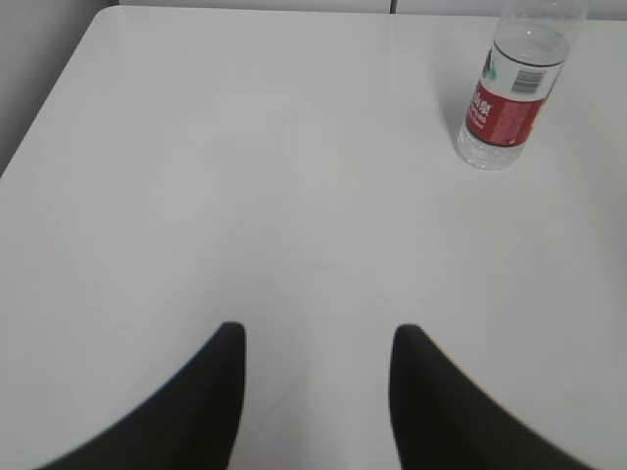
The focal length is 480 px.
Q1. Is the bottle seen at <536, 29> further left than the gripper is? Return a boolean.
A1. False

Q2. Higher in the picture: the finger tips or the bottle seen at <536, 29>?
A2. The bottle seen at <536, 29>.

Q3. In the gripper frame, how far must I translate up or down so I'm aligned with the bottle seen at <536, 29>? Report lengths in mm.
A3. 74 mm up.

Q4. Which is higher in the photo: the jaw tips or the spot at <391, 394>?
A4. The jaw tips.

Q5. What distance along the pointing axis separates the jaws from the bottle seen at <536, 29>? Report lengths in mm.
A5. 291 mm.

